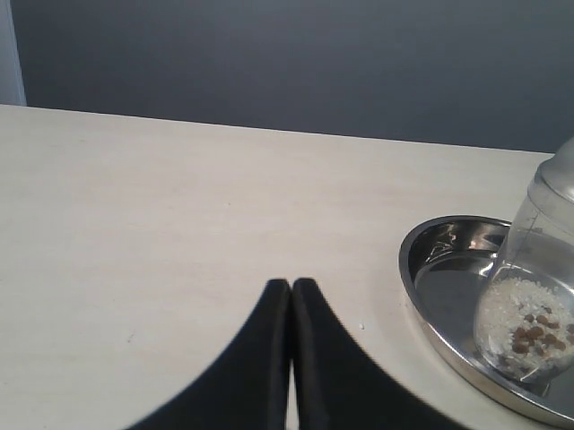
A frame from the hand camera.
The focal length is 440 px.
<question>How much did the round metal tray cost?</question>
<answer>The photo can't show its price.</answer>
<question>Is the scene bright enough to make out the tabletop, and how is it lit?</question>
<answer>Yes, the tabletop is clearly visible under soft, fairly even light.</answer>
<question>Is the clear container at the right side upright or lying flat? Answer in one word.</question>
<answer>Upright</answer>
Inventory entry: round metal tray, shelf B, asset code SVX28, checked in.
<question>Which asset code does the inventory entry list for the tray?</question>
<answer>Asset code SVX28</answer>
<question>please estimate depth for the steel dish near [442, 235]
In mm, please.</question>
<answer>About 472 mm from the camera.</answer>
